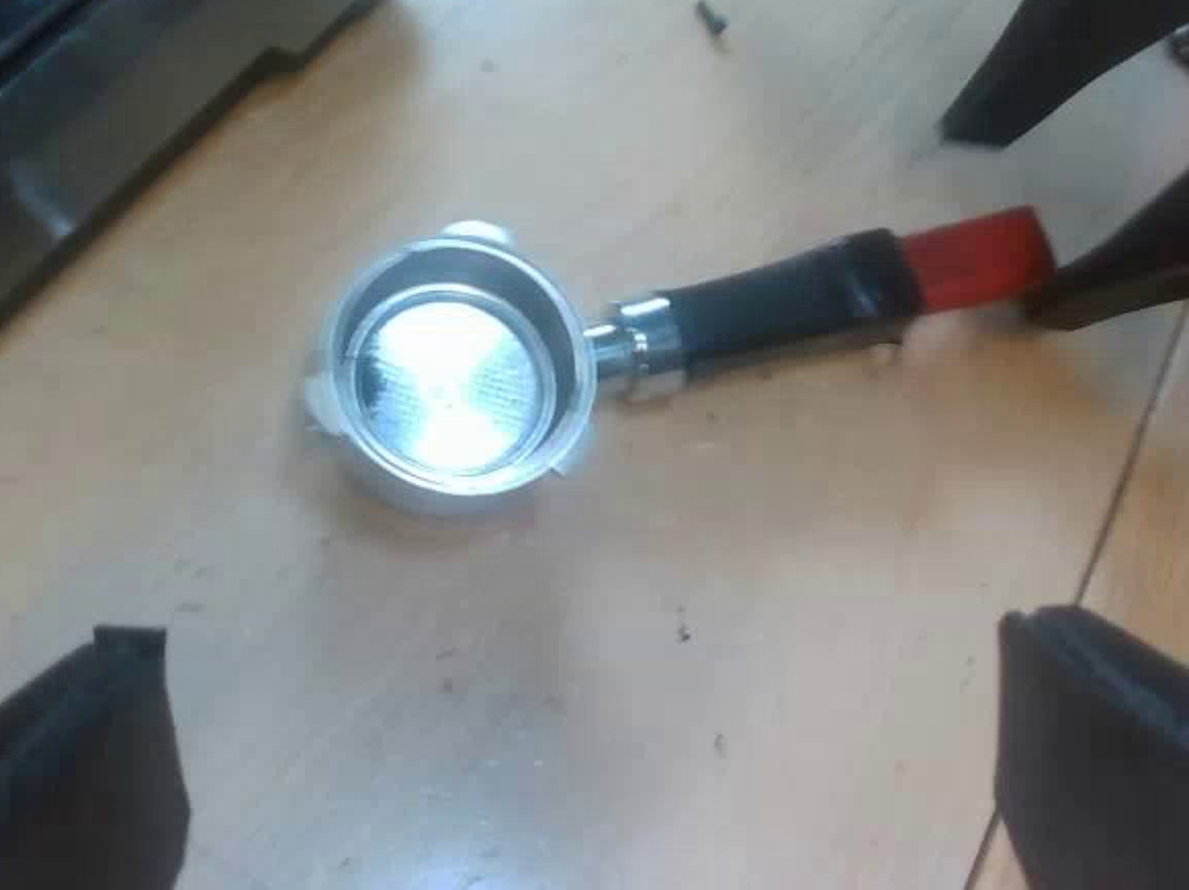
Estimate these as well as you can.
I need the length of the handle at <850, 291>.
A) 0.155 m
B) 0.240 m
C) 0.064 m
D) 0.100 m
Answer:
C)
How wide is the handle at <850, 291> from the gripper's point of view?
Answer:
0.023 m.
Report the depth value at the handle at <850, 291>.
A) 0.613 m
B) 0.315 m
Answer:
B)
